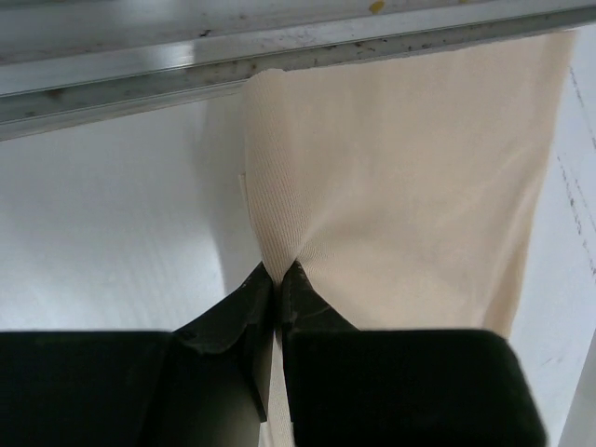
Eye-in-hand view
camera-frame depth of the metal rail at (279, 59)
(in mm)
164
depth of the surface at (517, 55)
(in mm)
180
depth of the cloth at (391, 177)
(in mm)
168
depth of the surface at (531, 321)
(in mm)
316
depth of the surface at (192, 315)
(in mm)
182
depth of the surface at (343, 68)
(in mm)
144
